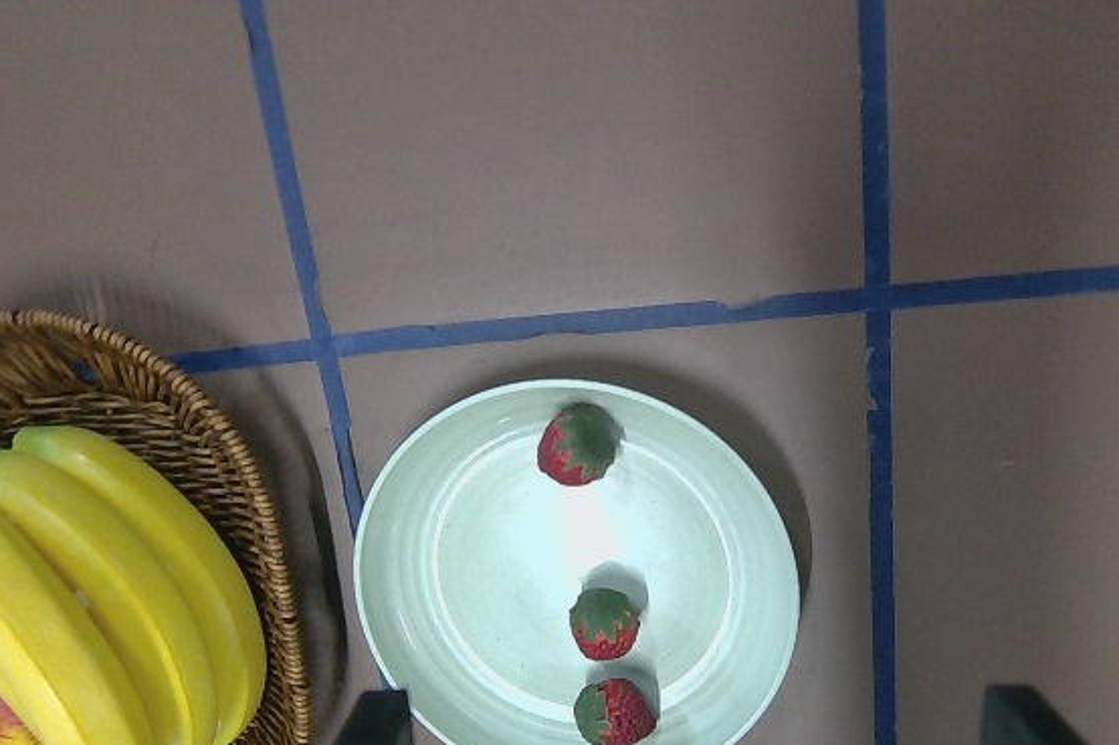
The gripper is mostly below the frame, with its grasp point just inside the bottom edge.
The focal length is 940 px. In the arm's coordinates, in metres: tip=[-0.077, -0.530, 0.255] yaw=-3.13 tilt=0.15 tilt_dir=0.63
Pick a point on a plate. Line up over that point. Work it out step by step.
Plate: at (477, 550)
Going straight down, the gripper lands at: (740, 398)
Offset right in the image: about -0.120 m
Offset up in the image: about -0.072 m
Image right, in the arm's axes = (cos(yaw), sin(yaw)) = (cos(-3.13), sin(-3.13)) = (-1.000, -0.012)
Image up, in the arm's axes = (-sin(yaw), cos(yaw)) = (0.012, -1.000)
Move = offset right * image right + offset up * image up = -0.120 * (-1.000, -0.012) + (-0.072) * (0.012, -1.000) = (0.119, 0.073) m
Target = tip + move = (-0.077, -0.530) + (0.119, 0.073) = (0.042, -0.457) m
Length of the move = sqrt(0.119^2 + 0.073^2) = 0.140 m
Lined up before the move (within 0.02 m)? 0.140 >= 0.02, so no
